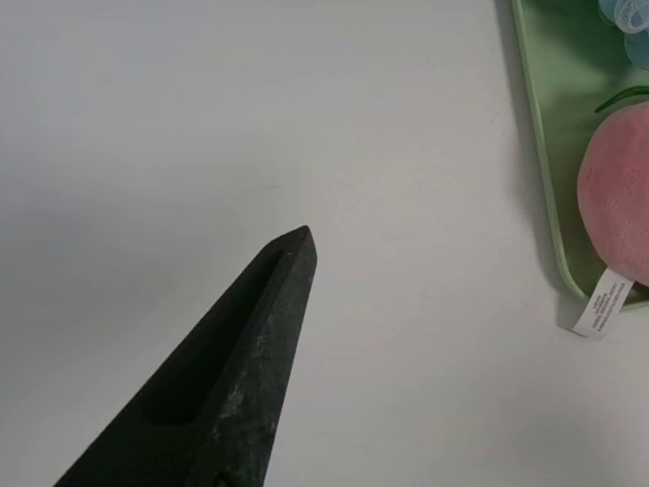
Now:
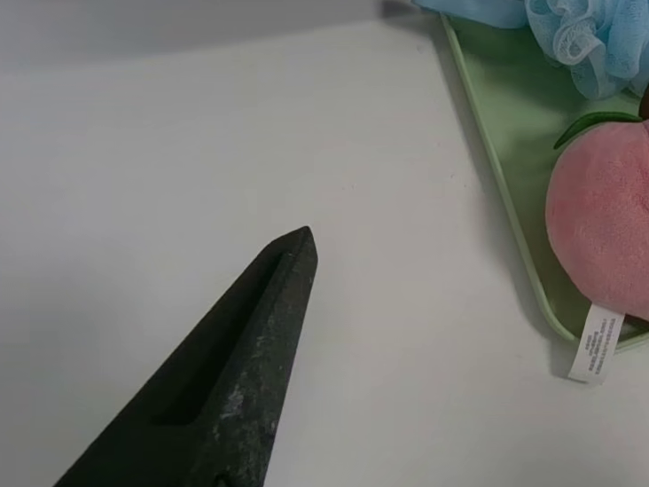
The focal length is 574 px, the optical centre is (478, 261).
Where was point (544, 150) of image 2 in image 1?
[585, 110]
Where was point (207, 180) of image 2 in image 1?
[255, 92]
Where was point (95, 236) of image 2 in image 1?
[141, 133]
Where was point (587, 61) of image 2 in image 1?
[645, 32]
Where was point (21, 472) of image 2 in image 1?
[65, 350]
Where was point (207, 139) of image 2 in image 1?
[257, 49]
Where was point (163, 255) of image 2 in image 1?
[207, 161]
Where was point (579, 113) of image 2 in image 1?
[625, 79]
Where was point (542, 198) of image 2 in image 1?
[574, 157]
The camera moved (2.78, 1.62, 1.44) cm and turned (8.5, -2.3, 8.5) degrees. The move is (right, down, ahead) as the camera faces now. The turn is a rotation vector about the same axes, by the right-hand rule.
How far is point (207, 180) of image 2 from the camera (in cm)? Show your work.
Match in image 1: (255, 92)
Lens distortion: small
Without the rotation = (255, 92) rotated by (-8.5, 2.3, -8.5) degrees = (271, 214)
Parallax in x = 271 - 207 = 64 px
Pixels from centre = 271 - 478 = -207 px
Depth = (focal length × move right - pixels from centre × move ahead) / parallax = (574 × 2.78 - (-207) × 1.44) / 64 = (1595.72 - (-298.08)) / 64 = 1893.8 / 64 = 29.6 cm
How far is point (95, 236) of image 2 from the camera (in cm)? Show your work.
Match in image 1: (141, 133)
Lens distortion: small
Without the rotation = (141, 133) rotated by (-8.5, 2.3, -8.5) degrees = (168, 269)
Parallax in x = 168 - 95 = 73 px
Pixels from centre = 168 - 478 = -310 px
Depth = (focal length × move right - pixels from centre × move ahead) / parallax = (574 × 2.78 - (-310) × 1.44) / 73 = (1595.72 - (-446.4)) / 73 = 2042.12 / 73 = 28.0 cm
